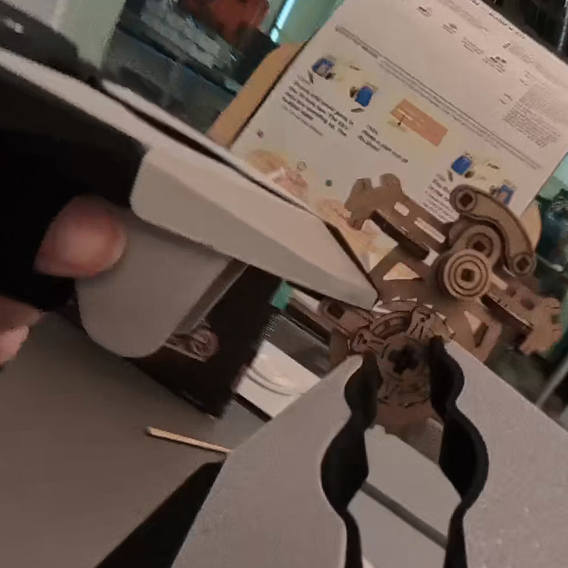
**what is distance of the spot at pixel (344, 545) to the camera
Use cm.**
7.2 centimetres

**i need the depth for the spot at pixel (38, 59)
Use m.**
0.178 metres

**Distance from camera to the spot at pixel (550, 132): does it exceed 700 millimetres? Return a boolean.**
false

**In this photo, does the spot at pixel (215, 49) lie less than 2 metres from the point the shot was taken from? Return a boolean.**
false

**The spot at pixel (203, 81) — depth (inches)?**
167.6 inches

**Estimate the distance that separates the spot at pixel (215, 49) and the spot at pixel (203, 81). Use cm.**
37.8 centimetres

